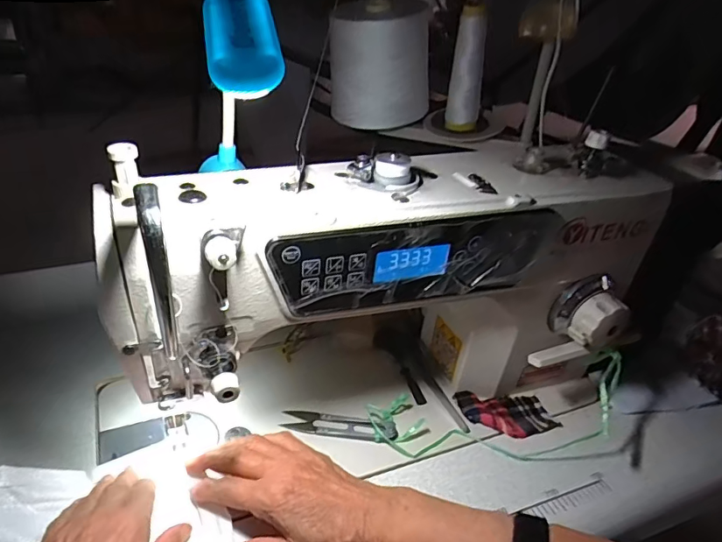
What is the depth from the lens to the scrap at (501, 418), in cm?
46.7
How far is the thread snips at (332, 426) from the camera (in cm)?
44.7
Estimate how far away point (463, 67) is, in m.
0.700
